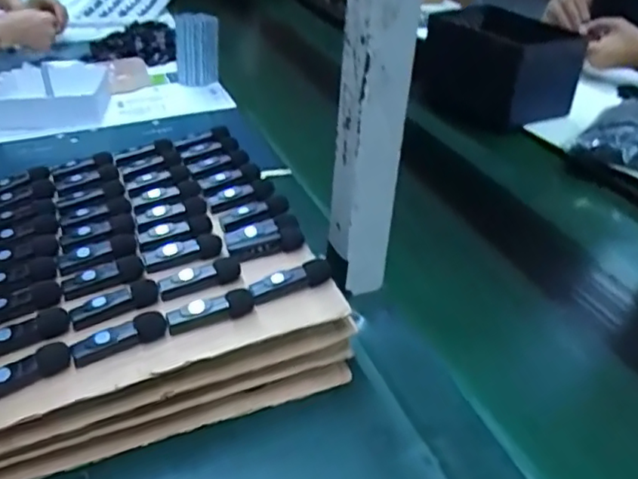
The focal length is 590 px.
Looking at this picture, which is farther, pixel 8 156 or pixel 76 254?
pixel 8 156

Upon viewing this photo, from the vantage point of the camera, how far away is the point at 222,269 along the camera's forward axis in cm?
46.3

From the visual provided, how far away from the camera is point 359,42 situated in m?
0.428

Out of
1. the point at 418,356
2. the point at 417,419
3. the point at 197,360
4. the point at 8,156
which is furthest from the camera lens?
the point at 8,156

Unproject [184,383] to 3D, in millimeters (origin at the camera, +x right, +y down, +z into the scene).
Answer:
(-95, 102, 413)

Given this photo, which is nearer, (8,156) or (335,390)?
(335,390)

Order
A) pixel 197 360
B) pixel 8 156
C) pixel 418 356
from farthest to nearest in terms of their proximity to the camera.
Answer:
pixel 8 156 > pixel 418 356 > pixel 197 360

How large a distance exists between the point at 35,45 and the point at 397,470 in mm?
1057

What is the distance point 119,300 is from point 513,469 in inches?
11.99

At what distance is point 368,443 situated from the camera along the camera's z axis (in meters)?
0.414

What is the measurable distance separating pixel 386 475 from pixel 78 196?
0.376 m

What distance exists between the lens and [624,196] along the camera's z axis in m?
0.790

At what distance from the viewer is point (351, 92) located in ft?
1.463

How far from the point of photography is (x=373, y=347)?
481 mm

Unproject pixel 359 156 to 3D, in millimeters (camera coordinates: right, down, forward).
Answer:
(31, -64, 460)

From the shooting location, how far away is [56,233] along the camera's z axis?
0.504m

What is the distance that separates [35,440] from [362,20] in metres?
0.356

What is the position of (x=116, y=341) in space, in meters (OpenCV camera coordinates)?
(-0.140, 0.071, 0.402)

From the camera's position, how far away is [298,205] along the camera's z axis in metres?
0.778

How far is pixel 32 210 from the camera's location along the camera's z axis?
539mm

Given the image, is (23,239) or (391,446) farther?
(23,239)

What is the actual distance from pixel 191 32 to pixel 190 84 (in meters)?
0.111

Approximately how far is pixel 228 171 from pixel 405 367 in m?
0.255
